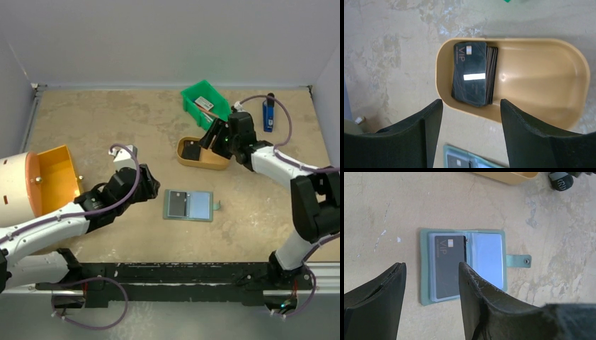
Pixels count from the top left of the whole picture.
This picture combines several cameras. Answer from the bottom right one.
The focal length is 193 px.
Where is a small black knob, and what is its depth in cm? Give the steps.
Position in the image: (561, 180)
Edge pixels: (548, 174), (570, 186)
Size in the image = √((570 - 548)² + (186 - 174)²) = 25 px
Physical size ≈ 5.0 cm
Depth = focal length × physical size / size in the image = 193 × 5.0 / 25 = 38.6 cm
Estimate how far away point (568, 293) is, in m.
0.422
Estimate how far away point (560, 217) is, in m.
0.430
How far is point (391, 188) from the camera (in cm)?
25.7
